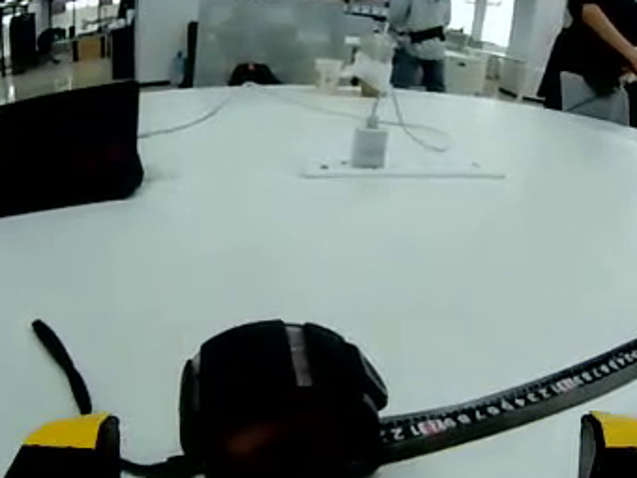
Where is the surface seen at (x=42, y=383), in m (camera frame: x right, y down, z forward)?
(-0.191, 0.097, 0.208)

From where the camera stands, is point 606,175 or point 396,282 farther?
point 606,175

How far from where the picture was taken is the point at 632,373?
214 mm

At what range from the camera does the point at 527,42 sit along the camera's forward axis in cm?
490.6

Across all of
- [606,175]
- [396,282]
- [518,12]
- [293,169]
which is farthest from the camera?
[518,12]

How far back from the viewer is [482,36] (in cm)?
529.5

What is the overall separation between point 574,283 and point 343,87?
77.4 centimetres

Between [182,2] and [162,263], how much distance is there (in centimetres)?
547.3

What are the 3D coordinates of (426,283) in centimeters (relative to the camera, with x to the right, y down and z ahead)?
(8.9, 3.8, 32.0)

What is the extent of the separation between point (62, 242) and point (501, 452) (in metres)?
0.42

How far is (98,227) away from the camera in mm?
374

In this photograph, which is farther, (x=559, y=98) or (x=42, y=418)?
(x=559, y=98)

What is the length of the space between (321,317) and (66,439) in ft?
0.71

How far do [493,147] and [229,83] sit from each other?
2.539 ft

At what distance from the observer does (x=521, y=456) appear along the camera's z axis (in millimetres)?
181

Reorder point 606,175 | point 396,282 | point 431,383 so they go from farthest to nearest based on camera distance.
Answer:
point 606,175
point 396,282
point 431,383

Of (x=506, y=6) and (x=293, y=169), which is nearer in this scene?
(x=293, y=169)

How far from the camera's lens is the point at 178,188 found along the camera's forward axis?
45.5 centimetres

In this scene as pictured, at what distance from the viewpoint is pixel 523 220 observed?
0.43 m

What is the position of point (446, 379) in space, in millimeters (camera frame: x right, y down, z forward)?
(81, 92, 235)

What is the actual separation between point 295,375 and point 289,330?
0.02 m

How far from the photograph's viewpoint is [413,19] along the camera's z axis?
2.71 m

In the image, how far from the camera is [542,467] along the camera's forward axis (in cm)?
17.3
